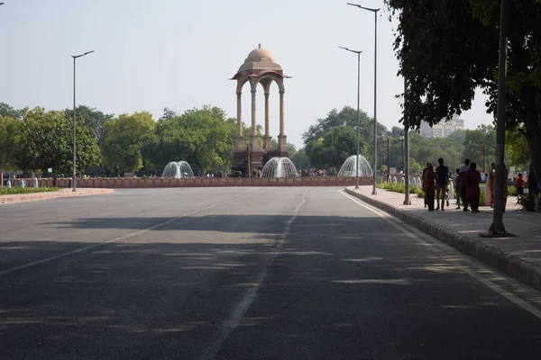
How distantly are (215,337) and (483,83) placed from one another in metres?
21.8

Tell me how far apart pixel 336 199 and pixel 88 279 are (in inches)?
1446

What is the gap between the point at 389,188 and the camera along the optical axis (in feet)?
209

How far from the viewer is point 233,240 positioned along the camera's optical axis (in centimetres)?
1809

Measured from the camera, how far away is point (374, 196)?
46.9 meters

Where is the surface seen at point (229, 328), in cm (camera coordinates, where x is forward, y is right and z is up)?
(791, -36, -132)

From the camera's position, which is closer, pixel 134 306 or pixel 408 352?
pixel 408 352

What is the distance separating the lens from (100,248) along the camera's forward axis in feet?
52.5

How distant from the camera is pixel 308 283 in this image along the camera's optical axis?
1122cm

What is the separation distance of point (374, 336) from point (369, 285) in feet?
11.4

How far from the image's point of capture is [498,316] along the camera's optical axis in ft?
28.7

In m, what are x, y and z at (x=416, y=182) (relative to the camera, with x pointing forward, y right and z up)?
(60.44, 9.90, -0.15)

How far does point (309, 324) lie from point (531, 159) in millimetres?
20002

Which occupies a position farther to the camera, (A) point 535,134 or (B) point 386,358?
(A) point 535,134

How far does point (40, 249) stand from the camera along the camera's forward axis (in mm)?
15766

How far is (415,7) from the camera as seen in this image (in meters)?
25.1

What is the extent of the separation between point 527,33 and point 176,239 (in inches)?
469

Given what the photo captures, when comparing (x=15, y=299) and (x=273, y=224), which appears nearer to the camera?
(x=15, y=299)

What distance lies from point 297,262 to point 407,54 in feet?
44.9

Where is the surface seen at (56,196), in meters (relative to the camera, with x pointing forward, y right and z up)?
(54.78, -13.19, -1.03)

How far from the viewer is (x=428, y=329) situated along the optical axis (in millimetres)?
7938

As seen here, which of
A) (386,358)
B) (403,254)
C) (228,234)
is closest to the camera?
(386,358)

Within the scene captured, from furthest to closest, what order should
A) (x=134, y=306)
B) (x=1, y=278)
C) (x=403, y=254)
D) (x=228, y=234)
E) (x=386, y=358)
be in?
(x=228, y=234)
(x=403, y=254)
(x=1, y=278)
(x=134, y=306)
(x=386, y=358)
